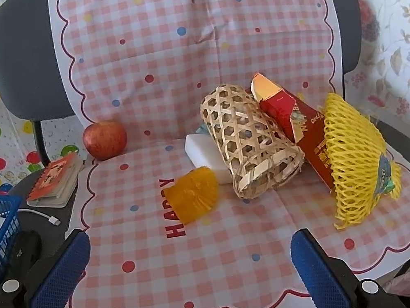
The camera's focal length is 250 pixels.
The apple @ column 104, row 140 — how wide is it in reality?
Answer:
8.2 centimetres
Which one's nearer, the basket @ column 250, row 147 or the apple @ column 104, row 140?
Answer:
The basket
